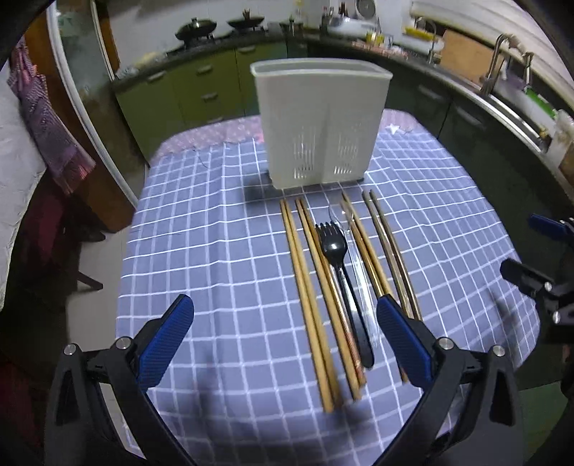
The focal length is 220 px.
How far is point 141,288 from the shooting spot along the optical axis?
0.232 m

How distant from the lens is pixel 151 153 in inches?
57.01

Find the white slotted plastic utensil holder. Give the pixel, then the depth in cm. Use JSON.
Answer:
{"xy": [319, 125], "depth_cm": 21.8}

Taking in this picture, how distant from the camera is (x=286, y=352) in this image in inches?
7.60

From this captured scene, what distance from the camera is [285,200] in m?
0.295

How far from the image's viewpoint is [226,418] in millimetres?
153

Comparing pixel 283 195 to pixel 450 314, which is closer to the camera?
pixel 450 314

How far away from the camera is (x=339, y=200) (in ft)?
0.961

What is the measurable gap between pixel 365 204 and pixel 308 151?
10.9 cm

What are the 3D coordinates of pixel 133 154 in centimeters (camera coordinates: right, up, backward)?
(-109.0, 58.4, -123.8)

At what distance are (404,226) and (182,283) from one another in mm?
289

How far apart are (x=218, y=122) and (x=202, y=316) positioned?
1.712 meters

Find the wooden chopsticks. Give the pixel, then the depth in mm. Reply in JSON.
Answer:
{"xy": [309, 298], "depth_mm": 222}

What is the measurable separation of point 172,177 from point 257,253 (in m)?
0.224

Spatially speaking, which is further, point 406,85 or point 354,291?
point 406,85

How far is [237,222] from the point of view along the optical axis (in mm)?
280

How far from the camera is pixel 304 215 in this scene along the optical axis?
0.280 m

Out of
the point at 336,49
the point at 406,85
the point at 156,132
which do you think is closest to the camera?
the point at 406,85

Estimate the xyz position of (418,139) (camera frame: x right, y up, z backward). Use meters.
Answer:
(0.292, 0.210, -0.385)
